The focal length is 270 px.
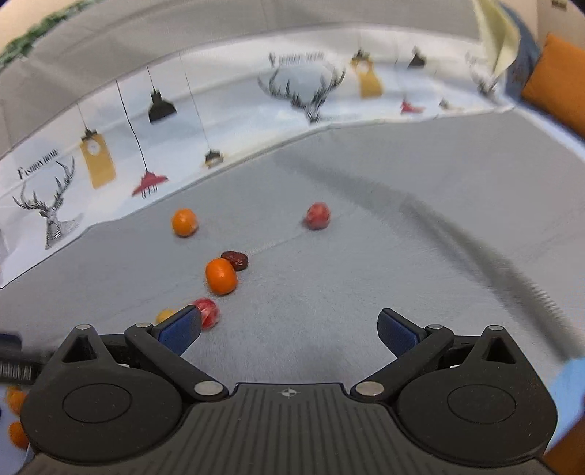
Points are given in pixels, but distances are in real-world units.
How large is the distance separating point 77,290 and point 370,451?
42.6 centimetres

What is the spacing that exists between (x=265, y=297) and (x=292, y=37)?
0.519 m

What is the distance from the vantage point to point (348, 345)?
0.218m

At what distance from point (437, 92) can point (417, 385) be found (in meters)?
0.787

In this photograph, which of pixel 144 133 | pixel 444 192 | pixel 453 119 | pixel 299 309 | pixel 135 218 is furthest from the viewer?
pixel 453 119

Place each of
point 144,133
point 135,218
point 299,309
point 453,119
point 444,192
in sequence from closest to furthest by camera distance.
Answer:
point 299,309 → point 444,192 → point 135,218 → point 144,133 → point 453,119

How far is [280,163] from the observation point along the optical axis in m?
0.437

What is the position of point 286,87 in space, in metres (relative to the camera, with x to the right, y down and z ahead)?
(-0.010, -0.328, 0.501)

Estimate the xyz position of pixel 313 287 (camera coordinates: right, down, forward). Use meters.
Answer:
(0.023, 0.042, 0.267)

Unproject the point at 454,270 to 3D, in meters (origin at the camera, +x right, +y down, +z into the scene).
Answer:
(0.170, 0.026, 0.248)

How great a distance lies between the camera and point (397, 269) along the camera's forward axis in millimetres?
265

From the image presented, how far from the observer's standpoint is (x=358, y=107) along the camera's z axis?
1.819ft

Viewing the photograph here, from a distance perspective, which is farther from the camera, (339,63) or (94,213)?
(339,63)

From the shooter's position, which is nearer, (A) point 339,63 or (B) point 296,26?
(B) point 296,26

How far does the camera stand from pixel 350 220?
1.067ft

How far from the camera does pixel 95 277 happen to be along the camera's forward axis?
0.320 m

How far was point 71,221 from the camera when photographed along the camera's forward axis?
428 mm

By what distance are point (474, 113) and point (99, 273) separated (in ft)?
2.904

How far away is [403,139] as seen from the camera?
0.451m

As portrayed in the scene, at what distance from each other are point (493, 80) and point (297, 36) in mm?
663

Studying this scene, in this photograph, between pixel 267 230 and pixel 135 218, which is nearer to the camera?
pixel 267 230

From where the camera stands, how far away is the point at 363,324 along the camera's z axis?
0.753 feet

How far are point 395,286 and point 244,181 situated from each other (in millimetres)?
280
